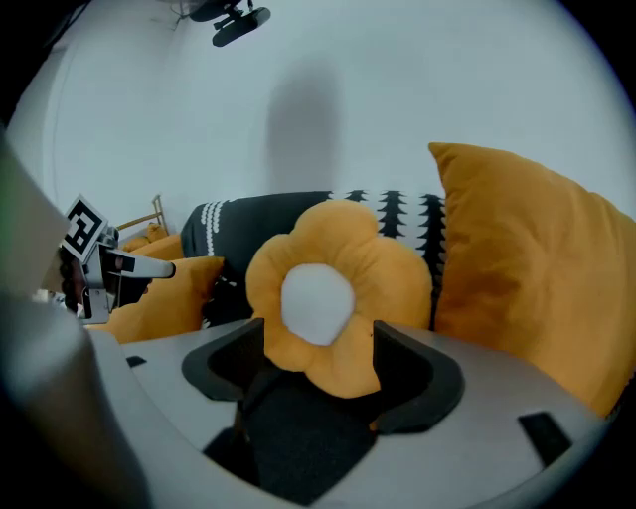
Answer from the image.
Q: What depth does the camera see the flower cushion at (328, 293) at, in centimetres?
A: 18.7
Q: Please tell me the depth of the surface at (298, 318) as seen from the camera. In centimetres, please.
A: 20.4
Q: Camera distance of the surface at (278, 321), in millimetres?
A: 218
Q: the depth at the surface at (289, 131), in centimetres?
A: 30.9
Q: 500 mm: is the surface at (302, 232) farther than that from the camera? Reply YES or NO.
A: NO
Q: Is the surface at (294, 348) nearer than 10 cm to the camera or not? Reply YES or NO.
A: NO
